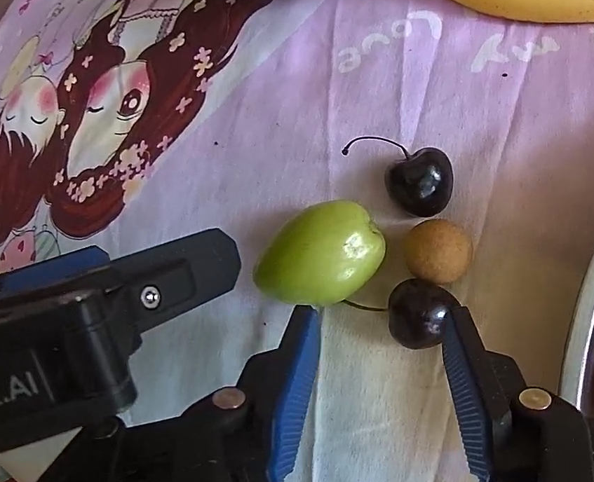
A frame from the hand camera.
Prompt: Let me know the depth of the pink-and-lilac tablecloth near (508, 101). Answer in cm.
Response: 16.6 cm

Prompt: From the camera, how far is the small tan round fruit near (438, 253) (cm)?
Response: 15.3 cm

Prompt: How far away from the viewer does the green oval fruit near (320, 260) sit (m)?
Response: 0.160 m

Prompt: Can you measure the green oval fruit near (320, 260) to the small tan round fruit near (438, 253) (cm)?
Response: 4.4 cm

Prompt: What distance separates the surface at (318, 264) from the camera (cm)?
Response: 16.1 cm

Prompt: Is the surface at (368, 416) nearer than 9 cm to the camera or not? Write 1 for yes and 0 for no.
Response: 0

